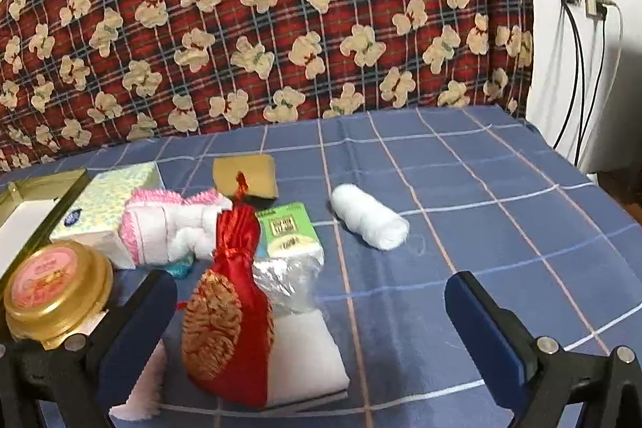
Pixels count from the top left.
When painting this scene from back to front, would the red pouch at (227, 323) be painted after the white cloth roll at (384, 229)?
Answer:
yes
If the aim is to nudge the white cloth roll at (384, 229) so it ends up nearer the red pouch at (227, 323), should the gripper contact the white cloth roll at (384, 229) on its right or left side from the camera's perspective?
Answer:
right
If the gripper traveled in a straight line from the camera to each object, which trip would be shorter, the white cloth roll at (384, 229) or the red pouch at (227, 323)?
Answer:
the red pouch
